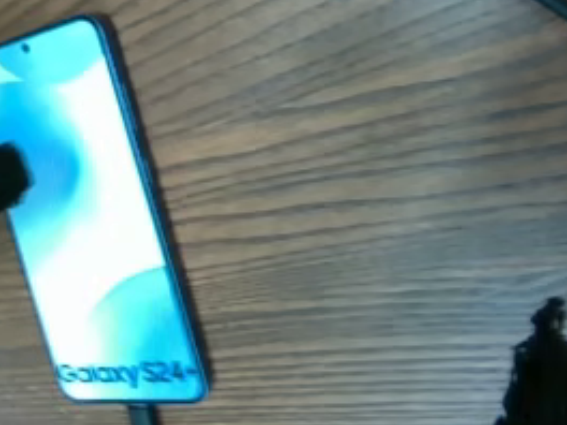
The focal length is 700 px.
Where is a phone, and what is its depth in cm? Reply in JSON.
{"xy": [46, 80], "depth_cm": 27.7}
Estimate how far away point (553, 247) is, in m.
0.21
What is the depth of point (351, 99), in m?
0.23
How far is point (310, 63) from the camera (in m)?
0.24
